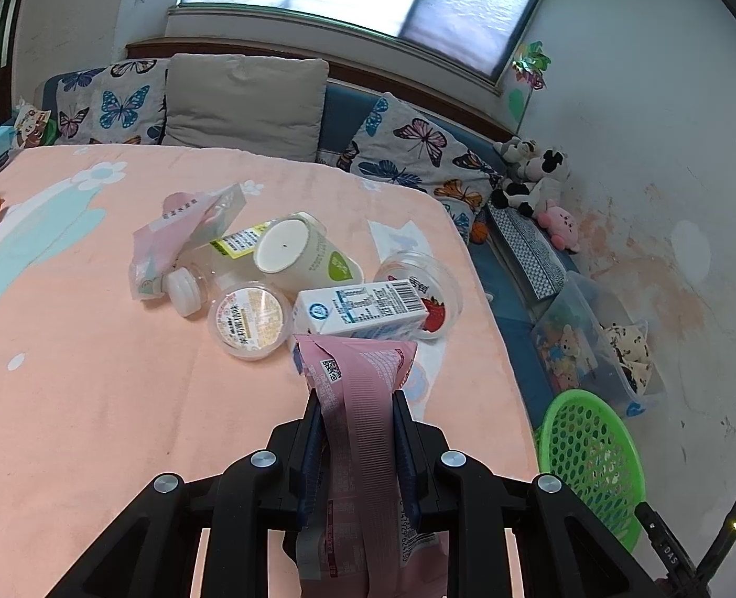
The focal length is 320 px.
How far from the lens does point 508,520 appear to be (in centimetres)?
6.0

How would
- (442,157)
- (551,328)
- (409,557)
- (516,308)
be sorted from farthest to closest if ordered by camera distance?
(442,157)
(516,308)
(551,328)
(409,557)

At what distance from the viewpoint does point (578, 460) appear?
1.382ft

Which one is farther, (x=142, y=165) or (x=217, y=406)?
(x=142, y=165)

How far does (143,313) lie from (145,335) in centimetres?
2.5

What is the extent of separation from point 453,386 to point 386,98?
112.6 centimetres

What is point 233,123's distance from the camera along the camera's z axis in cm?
92.2

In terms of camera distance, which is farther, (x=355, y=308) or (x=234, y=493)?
(x=355, y=308)

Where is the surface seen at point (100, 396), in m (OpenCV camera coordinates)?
(-0.205, 0.072, 0.177)

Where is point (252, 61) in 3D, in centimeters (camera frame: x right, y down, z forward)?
(-38.4, -83.7, 84.5)

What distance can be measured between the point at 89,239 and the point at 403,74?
1873 mm

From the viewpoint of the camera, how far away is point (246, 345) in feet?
0.795

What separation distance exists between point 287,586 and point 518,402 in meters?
0.296

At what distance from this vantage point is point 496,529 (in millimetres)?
50

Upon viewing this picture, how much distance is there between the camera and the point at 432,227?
0.525 metres

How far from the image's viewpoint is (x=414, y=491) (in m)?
0.068

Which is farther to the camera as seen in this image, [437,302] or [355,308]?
[437,302]

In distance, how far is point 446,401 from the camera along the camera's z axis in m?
0.297

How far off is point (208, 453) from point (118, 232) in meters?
0.279

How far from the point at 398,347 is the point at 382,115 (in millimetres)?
1163

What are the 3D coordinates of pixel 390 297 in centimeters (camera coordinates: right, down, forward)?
(1.8, -0.1, 26.8)

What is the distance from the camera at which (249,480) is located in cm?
6.4

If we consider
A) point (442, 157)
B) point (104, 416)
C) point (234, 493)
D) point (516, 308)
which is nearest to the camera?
point (234, 493)
